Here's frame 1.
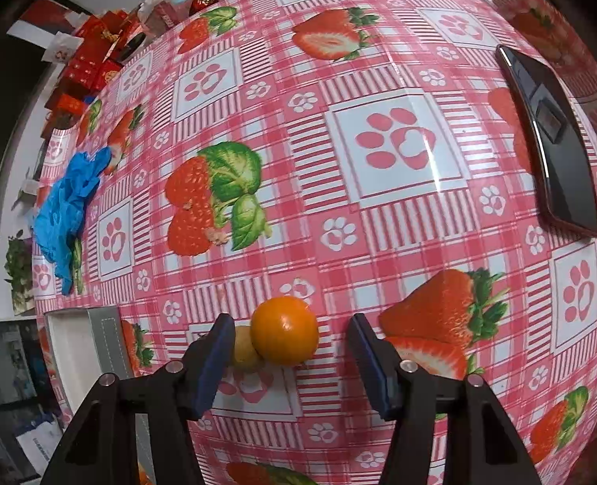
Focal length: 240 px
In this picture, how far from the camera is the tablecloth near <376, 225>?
12.6 cm
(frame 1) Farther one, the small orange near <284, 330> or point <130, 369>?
point <130, 369>
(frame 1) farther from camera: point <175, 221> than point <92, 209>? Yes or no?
no
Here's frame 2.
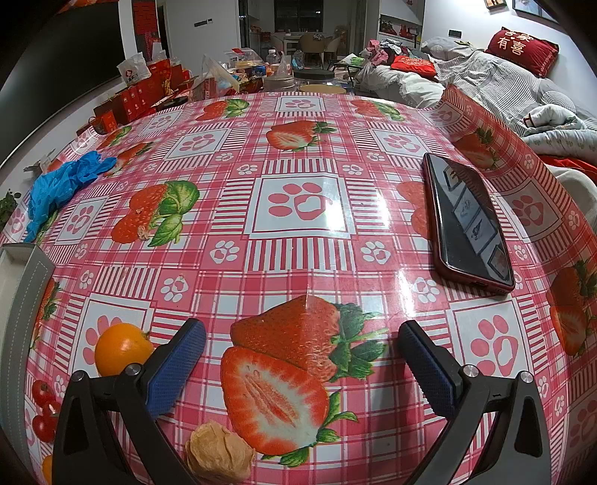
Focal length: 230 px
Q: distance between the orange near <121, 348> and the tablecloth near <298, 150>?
22.5 cm
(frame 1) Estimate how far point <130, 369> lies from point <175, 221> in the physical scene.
15.0 cm
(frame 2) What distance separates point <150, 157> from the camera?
23.1 cm
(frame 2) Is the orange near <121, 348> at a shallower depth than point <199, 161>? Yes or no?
yes
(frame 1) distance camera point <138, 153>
19.2 cm
